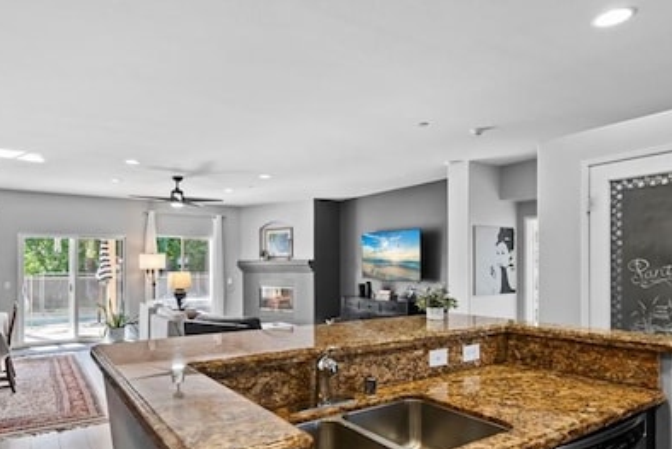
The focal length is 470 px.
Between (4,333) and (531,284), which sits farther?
(531,284)

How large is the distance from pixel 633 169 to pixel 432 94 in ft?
4.38

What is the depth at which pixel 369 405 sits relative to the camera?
1.66 metres

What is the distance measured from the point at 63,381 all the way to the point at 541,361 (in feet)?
16.2

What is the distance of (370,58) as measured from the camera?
2742mm

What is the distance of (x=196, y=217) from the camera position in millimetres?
8810

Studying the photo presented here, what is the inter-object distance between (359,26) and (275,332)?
59.2 inches

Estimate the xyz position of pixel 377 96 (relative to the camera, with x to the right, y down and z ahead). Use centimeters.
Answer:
(26, -85, 334)

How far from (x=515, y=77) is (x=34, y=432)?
14.2 feet

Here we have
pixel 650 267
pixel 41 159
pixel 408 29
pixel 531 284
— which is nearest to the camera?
pixel 408 29

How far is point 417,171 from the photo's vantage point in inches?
235

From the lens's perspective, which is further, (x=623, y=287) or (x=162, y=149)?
(x=162, y=149)

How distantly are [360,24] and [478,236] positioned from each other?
3.57 meters

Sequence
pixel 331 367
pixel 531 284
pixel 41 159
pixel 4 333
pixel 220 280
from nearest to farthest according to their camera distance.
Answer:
pixel 331 367 → pixel 4 333 → pixel 41 159 → pixel 531 284 → pixel 220 280

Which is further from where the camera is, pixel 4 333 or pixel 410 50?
pixel 4 333

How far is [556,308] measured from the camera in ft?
11.5

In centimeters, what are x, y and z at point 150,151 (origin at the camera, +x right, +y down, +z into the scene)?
(-190, -73, 468)

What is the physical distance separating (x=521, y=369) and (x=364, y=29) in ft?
5.86

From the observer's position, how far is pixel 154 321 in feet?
18.7

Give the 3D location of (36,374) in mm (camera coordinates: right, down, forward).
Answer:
(-3595, 1795, 5084)

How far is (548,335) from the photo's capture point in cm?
222

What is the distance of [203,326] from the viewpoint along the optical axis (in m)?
3.95

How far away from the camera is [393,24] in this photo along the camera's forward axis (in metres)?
2.37
